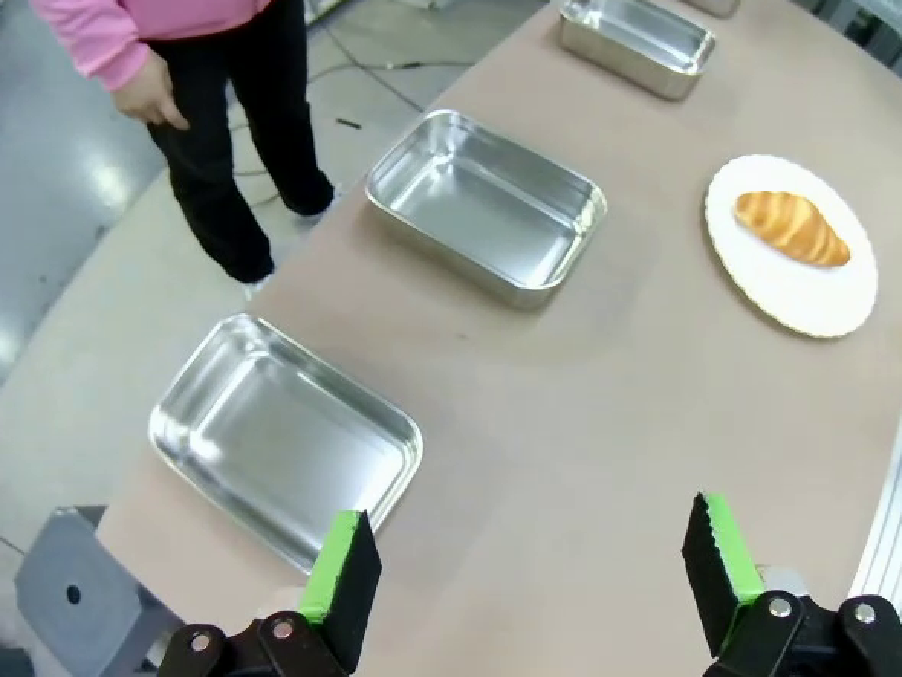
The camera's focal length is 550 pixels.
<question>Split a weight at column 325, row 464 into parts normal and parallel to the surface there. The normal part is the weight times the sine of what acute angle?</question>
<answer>Approximately 89 deg.</answer>
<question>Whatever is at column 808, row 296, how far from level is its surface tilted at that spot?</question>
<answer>Approximately 5 deg.</answer>
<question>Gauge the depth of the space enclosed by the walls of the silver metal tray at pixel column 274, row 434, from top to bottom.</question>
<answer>Approximately 2.0in.</answer>
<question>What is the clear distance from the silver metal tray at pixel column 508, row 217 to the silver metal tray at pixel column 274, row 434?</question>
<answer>Approximately 4.8in.</answer>
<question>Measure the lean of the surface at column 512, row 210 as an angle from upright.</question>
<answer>Approximately 89 deg.</answer>
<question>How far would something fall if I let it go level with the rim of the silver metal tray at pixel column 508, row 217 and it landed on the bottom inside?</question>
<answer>Approximately 2.0in.</answer>
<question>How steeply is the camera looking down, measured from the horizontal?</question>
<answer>Approximately 68 deg.</answer>
